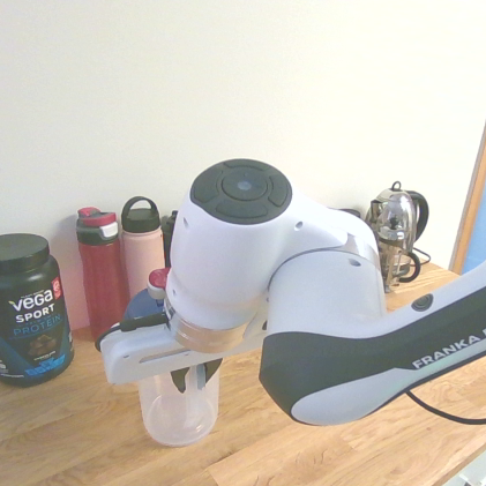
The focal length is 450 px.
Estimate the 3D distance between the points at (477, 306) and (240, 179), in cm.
17.6
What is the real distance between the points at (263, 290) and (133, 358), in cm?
15.4
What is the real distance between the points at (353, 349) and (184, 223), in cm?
14.5
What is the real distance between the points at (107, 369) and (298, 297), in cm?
21.5
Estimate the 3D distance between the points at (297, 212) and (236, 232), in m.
0.050
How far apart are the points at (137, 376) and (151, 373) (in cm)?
1.4
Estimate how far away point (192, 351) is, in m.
0.417
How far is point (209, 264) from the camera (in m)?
0.317
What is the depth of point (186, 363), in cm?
47.6
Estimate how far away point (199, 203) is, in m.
0.306
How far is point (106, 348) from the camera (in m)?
0.417
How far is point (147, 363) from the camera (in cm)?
44.2
